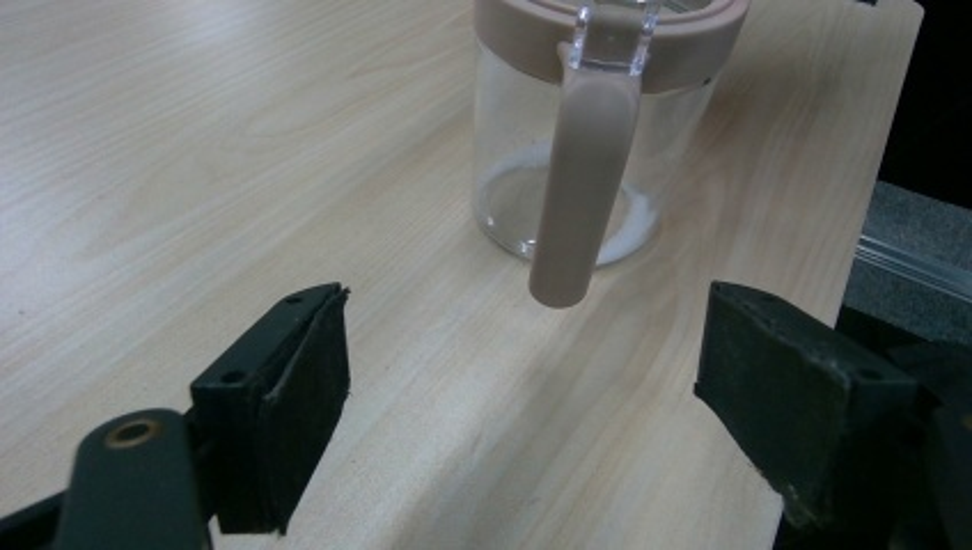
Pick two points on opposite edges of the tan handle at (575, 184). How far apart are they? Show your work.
Actual size ~ 1.7 cm
Edge pixels: (550, 181), (615, 191)
Apparent size = sqrt((615 - 550)**2 + (191 - 181)**2) = 66 px
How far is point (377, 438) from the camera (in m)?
0.149
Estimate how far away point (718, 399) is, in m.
0.092
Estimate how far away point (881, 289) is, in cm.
97.4
